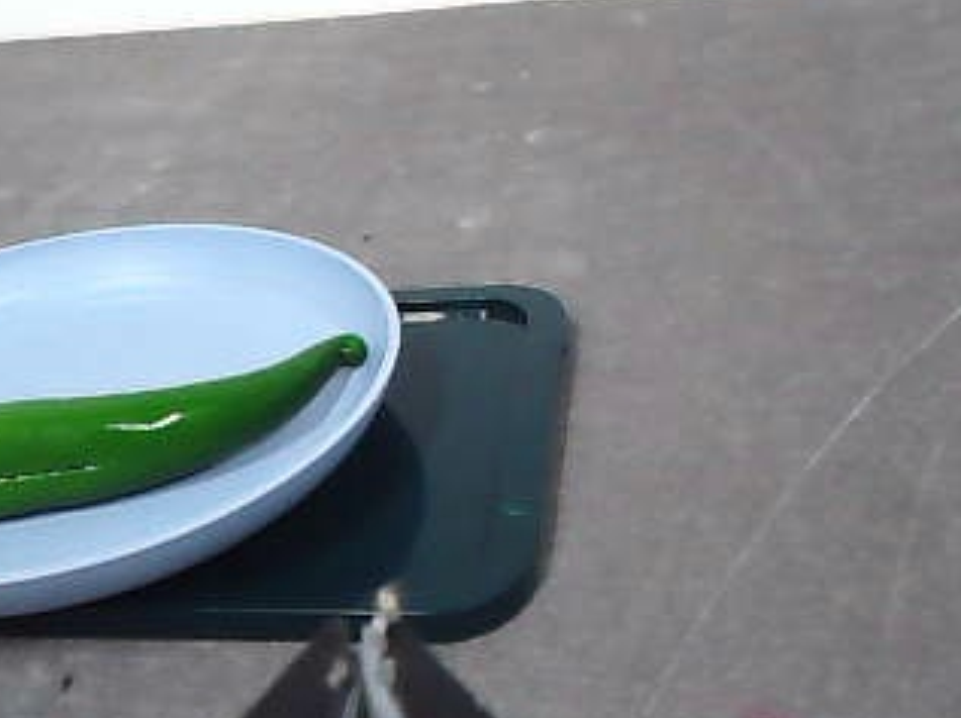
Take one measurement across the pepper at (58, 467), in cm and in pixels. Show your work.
Real size ~ 3.0 cm
Edge pixels: (48, 397), (65, 508)
Size in the image = sqrt((65 - 48)**2 + (508 - 397)**2) = 112 px
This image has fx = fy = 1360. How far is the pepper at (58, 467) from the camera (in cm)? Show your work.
Distance = focal length * real size / size in the image = 1360 * 3.0 / 112 = 36.4 cm
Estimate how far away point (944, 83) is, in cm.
56.4
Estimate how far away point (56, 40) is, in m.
0.793
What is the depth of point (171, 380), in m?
0.424
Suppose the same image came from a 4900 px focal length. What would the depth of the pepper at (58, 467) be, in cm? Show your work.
Distance = focal length * real size / size in the image = 4900 * 3.0 / 112 = 131.2 cm
